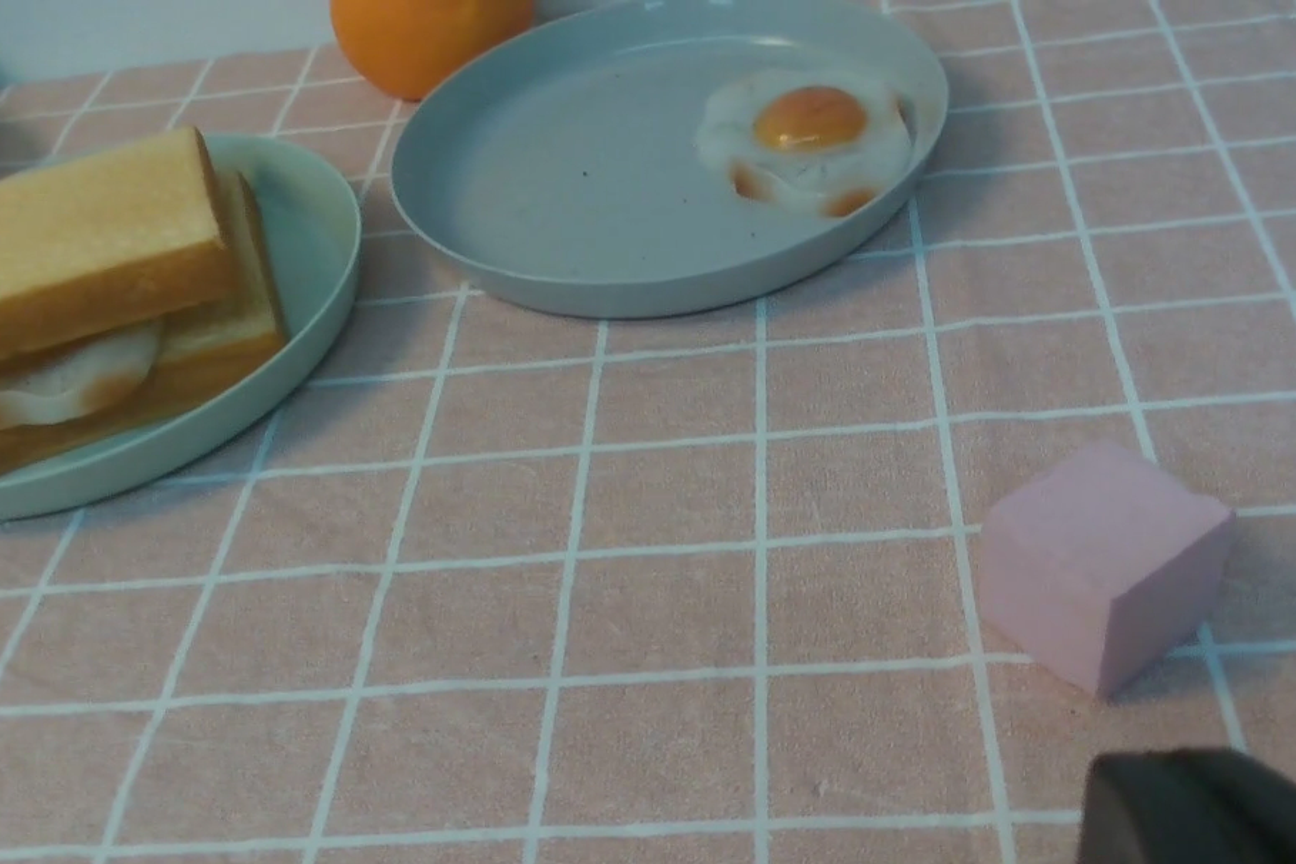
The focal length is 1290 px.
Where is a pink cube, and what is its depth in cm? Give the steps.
Pixel: (1101, 565)
Edges: (996, 506), (1199, 624)
Apparent size = √((1199 − 996)² + (624 − 506)²) = 235 px
Actual size ≈ 5.0 cm
Distance = focal length × actual size / apparent size = 1290 × 5.0 / 235 = 27.4 cm
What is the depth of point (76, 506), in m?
0.366
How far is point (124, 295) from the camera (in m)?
0.360
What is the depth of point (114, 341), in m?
0.368
